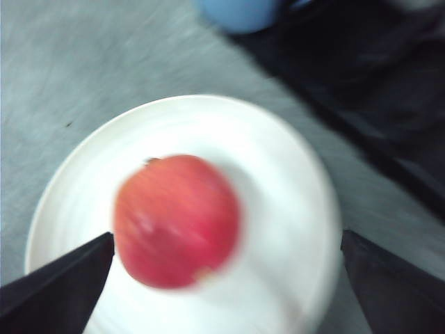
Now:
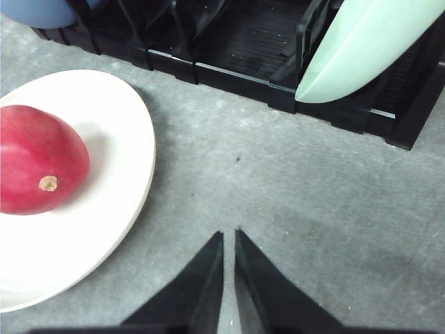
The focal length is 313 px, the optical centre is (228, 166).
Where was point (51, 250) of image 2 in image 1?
[161, 318]
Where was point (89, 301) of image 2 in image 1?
out of view
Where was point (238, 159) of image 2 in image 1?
hidden
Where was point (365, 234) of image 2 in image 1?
out of view
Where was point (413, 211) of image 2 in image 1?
out of view
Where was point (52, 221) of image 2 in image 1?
hidden
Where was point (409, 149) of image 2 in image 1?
out of view
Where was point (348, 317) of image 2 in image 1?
out of view
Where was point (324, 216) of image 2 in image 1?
out of view
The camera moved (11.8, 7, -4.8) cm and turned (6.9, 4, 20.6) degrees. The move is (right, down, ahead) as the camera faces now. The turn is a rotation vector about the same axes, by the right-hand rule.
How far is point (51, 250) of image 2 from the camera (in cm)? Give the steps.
In image 1: (161, 318)
Lens distortion: small
Corrected for the turn = (161, 318) rotated by (-6.9, -4, -20.6) degrees = (203, 389)
Parallax in x = 203 - 51 = 152 px
Pixels from centre = 203 - 228 = -25 px
Depth = (focal length × move right - pixels from centre × move ahead) / parallax = (313 × 11.8 - (-25) × (-4.8)) / 152 = (3693.4 - 120) / 152 = 3573.4 / 152 = 23.5 cm
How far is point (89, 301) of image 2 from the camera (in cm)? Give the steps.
In image 1: out of view, so can't triangulate
Depth ≈ 21.5 cm
